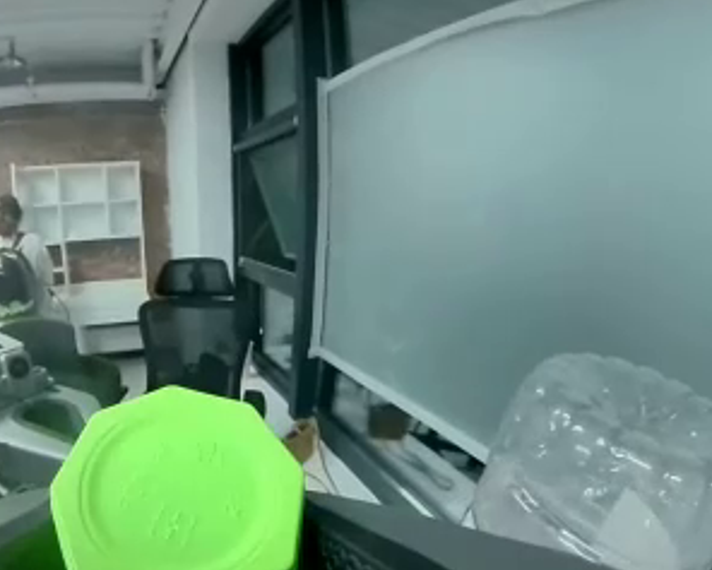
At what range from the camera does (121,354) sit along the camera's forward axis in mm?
2830

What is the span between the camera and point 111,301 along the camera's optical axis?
2548 millimetres

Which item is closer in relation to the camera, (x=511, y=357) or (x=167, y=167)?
(x=511, y=357)

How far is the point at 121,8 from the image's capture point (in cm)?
176.9

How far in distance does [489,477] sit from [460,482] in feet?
4.393

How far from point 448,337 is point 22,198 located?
10.209 feet

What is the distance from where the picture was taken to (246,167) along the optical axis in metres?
2.339

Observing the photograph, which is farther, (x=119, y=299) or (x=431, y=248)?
(x=119, y=299)

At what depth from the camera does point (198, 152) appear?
7.100ft

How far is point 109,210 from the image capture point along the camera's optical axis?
99.20 inches

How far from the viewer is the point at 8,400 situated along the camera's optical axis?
0.525 ft

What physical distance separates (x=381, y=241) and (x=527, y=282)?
57.4 centimetres

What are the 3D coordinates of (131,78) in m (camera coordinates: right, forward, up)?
(-1.758, 2.530, 1.880)

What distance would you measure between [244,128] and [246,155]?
0.188 m

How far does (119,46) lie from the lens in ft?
7.314

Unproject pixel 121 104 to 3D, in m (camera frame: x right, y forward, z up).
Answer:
(-1.891, 2.578, 1.672)

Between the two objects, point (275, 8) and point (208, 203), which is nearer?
point (275, 8)
